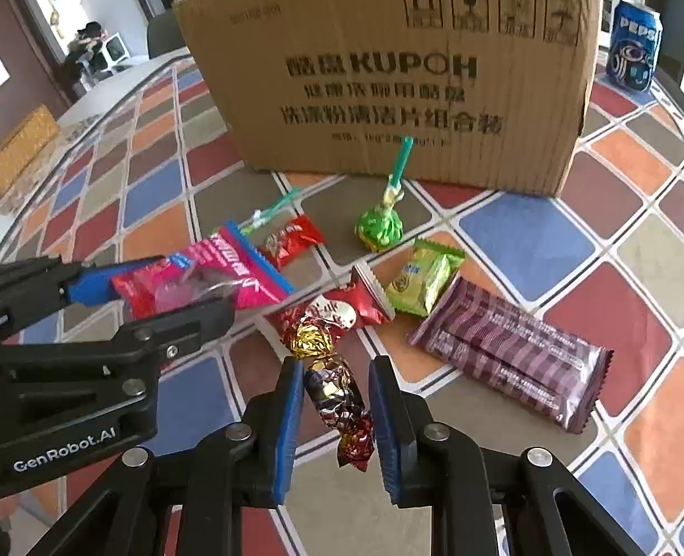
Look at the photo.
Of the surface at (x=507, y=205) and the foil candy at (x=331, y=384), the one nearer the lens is the foil candy at (x=331, y=384).
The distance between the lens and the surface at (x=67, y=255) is 27.6 cm.
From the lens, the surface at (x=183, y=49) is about 66.2 cm away.
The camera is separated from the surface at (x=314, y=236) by 20.1 cm.
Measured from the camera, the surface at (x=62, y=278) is 12.3 cm away.
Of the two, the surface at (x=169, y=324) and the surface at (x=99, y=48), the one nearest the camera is the surface at (x=169, y=324).
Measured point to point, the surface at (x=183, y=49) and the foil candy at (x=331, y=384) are 90.6 cm apart.
